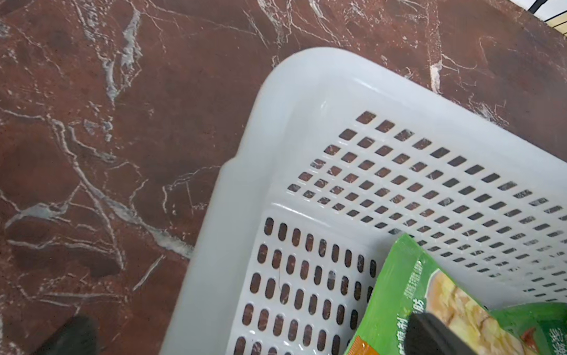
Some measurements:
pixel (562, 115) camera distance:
39.6 cm
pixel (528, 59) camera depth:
39.8 cm
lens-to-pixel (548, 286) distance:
26.5 cm
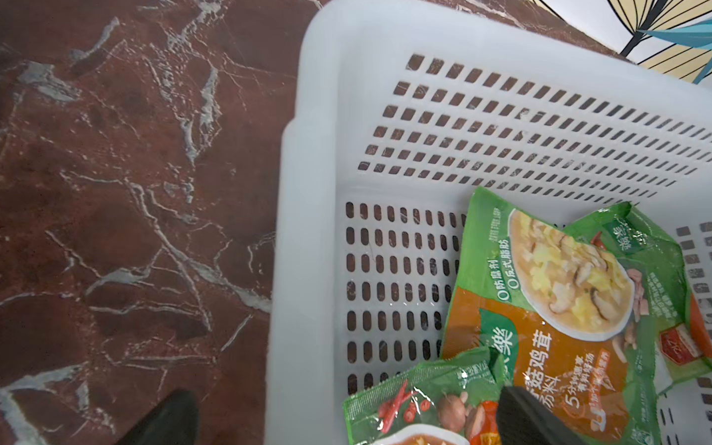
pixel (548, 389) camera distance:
21.4 cm
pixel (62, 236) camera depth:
16.5 cm
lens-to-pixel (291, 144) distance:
10.7 cm
